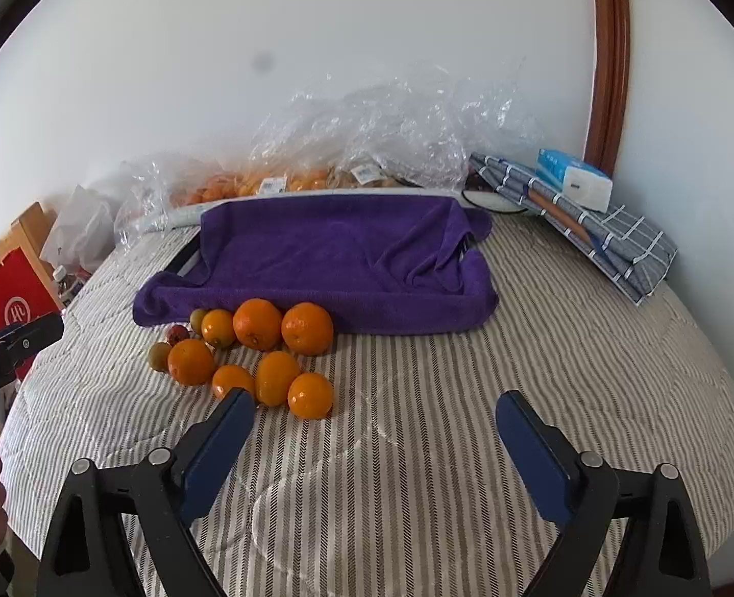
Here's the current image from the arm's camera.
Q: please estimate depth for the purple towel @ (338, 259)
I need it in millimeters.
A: ~342 mm
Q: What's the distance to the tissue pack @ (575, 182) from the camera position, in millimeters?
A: ~364 mm
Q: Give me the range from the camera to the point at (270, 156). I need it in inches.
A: ~20 in
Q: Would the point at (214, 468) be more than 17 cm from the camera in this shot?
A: No
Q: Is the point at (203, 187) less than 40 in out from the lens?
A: Yes
